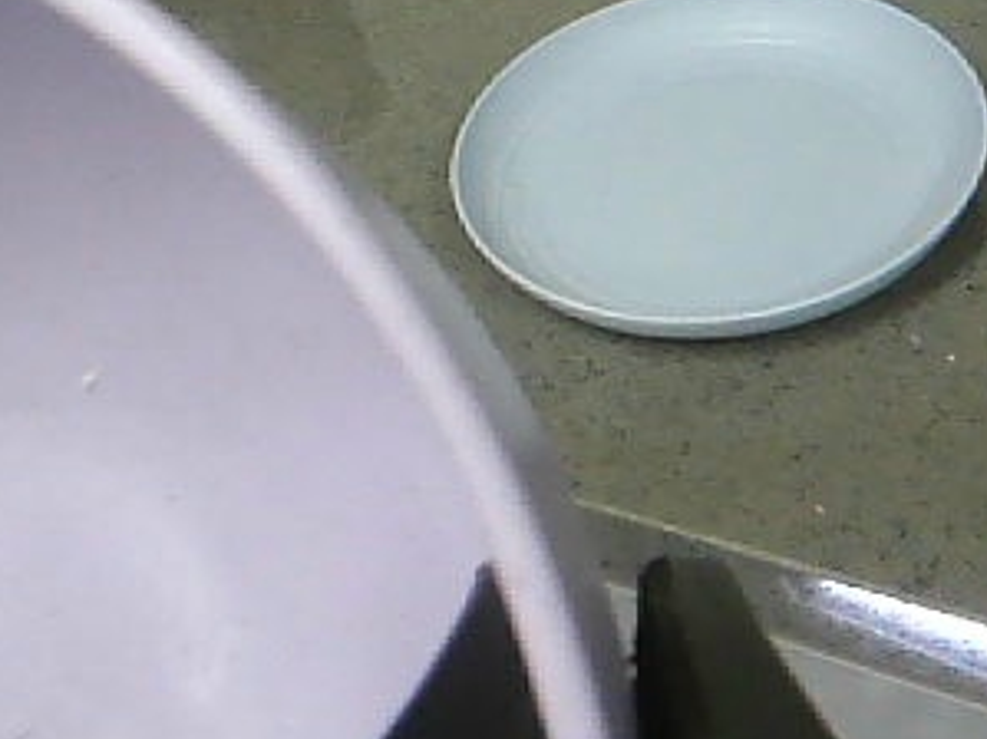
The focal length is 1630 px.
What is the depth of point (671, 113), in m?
0.73
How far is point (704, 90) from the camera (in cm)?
73.9
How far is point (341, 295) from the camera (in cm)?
13.2
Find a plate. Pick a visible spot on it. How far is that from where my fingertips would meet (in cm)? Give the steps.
Where the fingertips would meet: at (602, 676), depth ~ 12.0 cm
Plate: at (717, 160), depth ~ 70.5 cm
Forward = object depth - fingertip depth = 70.5 - 12.0 = 58.5 cm
Right of the fingertips ~ 5.0 cm
Down from the fingertips ~ -7.7 cm
Straight-line distance = sqrt(forward**2 + right**2 + down**2) = sqrt(58.5**2 + 5.0**2 + (-7.7)**2) = 59.2 cm
